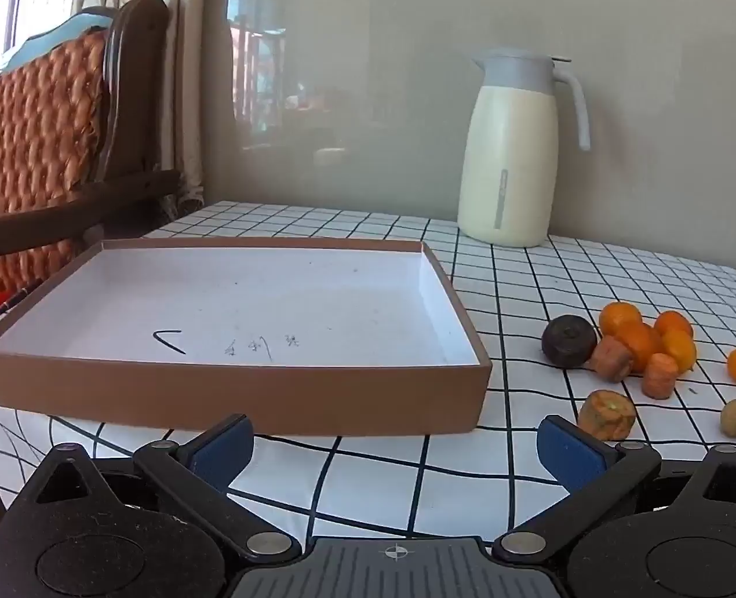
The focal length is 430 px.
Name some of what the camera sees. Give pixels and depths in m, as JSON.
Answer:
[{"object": "shallow cardboard box", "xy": [235, 383], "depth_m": 0.209}]

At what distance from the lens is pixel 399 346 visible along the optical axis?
317 mm

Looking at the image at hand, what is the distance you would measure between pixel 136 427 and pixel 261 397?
0.088 metres

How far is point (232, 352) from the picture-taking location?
0.980 ft

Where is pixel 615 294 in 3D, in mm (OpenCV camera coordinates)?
(277, -7, 433)

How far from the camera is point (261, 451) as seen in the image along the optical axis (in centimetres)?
21.6

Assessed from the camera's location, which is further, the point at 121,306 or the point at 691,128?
the point at 691,128

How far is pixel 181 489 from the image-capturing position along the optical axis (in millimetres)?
73

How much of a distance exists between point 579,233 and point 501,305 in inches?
14.05

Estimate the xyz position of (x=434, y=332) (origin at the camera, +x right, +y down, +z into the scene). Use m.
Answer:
(0.052, 0.026, 0.335)

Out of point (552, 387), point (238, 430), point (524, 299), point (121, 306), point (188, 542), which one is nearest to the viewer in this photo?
point (188, 542)

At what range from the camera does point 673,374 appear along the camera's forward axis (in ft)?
0.821

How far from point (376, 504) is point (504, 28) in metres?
0.672

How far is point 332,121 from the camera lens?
2.242ft

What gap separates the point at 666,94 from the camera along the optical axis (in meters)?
0.523

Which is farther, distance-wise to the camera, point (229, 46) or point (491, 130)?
point (229, 46)

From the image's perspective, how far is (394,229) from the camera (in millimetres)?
608

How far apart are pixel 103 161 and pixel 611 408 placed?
2.406ft
